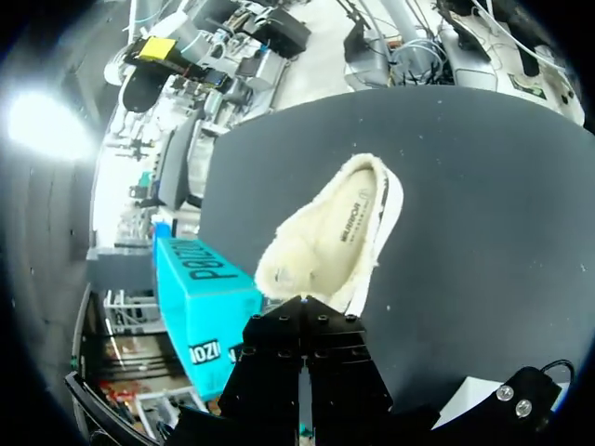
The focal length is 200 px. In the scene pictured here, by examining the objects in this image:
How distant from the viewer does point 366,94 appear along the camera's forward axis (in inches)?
9.71

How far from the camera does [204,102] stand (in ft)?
8.07

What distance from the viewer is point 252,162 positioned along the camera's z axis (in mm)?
432

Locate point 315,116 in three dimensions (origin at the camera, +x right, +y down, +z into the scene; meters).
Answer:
(0.023, -0.202, 0.313)

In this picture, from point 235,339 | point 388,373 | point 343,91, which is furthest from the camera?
point 343,91

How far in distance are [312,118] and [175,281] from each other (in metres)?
0.66

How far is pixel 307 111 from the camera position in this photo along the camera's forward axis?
328 millimetres

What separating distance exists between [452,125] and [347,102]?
173mm

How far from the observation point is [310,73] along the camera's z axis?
1354 mm

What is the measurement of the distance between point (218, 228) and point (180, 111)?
4082 millimetres

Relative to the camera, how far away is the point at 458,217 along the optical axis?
167mm

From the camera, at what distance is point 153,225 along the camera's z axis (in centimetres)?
114.1

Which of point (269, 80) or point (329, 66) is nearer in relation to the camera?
point (329, 66)

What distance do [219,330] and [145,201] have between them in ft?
16.00

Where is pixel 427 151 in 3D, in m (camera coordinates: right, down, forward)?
(0.152, -0.094, 0.193)

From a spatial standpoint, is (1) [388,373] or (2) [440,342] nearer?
(2) [440,342]

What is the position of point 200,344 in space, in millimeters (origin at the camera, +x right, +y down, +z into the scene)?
(-188, 212, 279)

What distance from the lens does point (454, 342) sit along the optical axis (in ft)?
0.49

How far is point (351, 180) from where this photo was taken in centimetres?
22.0

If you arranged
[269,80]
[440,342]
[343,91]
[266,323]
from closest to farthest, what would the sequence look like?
[266,323]
[440,342]
[343,91]
[269,80]

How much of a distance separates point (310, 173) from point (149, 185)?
4.94 m

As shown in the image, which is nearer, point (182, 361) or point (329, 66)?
point (182, 361)

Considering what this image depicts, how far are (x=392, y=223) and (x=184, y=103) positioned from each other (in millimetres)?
4198
